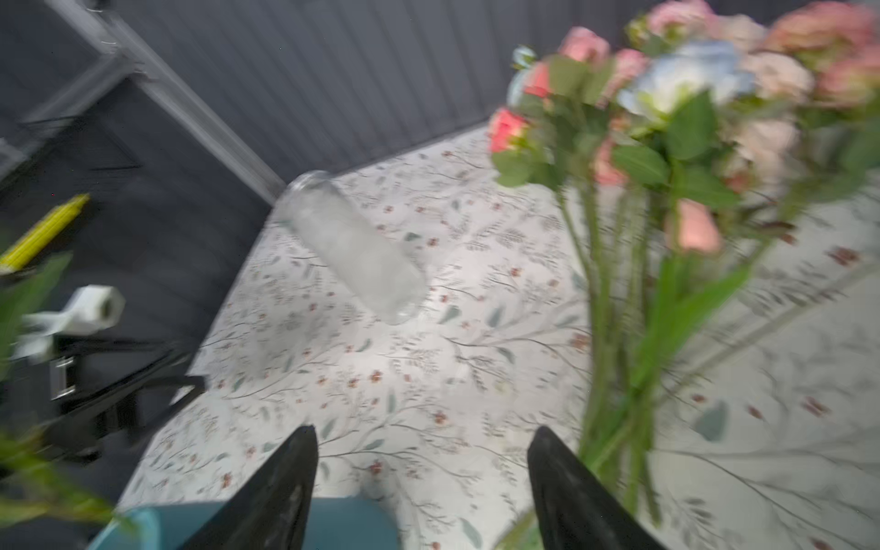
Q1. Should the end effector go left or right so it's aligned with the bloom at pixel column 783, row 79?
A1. right

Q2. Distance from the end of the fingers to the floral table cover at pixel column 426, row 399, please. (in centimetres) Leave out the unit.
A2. 27.2

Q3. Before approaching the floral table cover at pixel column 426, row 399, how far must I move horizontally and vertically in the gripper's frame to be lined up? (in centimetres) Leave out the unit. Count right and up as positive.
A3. (0.6, -19.6)

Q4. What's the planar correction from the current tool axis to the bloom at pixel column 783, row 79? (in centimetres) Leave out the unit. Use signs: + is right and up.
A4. (31.8, 10.4)

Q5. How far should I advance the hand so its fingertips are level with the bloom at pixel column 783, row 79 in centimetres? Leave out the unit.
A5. 24.4

